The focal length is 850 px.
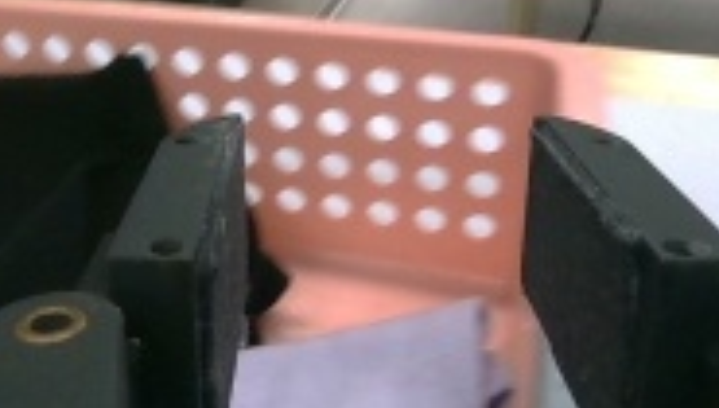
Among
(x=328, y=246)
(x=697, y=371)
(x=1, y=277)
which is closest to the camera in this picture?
(x=697, y=371)

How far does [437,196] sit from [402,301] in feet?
0.11

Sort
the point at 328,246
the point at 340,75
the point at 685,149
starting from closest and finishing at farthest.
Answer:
the point at 340,75
the point at 328,246
the point at 685,149

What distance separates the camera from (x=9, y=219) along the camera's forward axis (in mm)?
246

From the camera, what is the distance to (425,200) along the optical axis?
10.02 inches

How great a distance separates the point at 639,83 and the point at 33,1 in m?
0.27

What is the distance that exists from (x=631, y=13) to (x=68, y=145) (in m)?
1.81

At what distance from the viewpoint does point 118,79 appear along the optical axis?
248mm

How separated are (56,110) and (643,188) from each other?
205mm

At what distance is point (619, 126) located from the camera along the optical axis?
335 millimetres

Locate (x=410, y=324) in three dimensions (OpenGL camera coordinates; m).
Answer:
(0.012, -0.029, -0.211)

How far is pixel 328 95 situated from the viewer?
0.802ft

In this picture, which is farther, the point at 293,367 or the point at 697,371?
the point at 293,367

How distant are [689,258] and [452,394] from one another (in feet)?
0.41

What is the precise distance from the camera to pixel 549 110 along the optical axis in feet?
0.71

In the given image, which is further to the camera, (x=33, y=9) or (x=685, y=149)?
(x=685, y=149)

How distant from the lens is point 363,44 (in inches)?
9.18

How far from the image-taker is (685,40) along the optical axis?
1.77 m

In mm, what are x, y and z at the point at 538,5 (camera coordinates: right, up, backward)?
(343, 383, -1620)

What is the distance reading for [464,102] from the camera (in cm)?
23.5

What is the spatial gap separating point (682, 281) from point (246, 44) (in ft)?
0.61

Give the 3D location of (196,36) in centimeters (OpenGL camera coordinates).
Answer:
(-4.8, 5.0, -24.5)

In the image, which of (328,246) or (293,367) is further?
(328,246)
